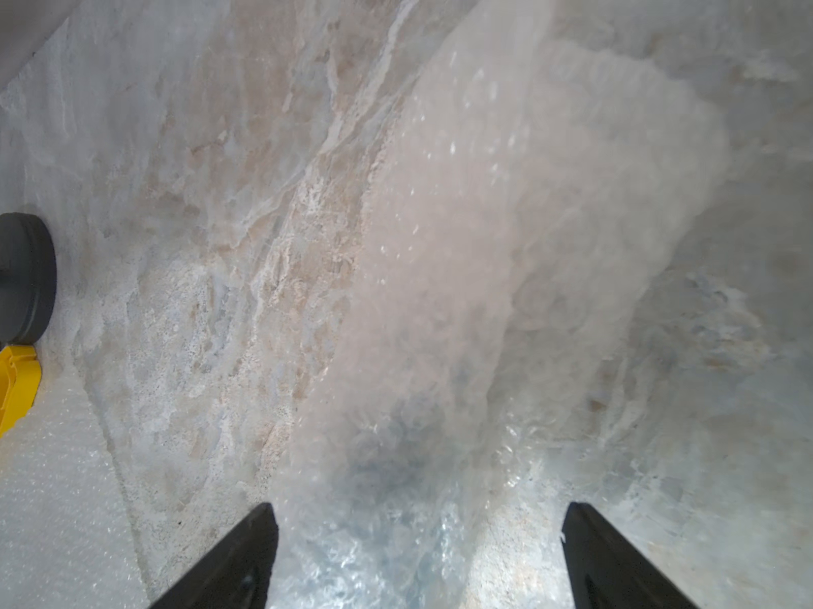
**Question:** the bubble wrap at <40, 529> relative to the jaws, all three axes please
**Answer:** 35.5 centimetres left, 21.5 centimetres down, 13.5 centimetres forward

